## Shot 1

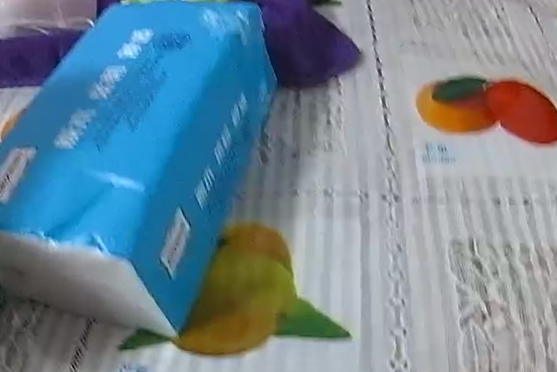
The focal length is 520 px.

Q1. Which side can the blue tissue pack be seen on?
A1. left

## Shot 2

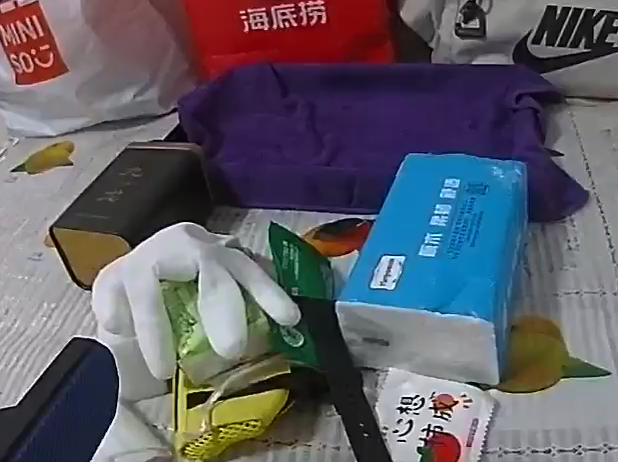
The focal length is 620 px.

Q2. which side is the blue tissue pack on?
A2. right

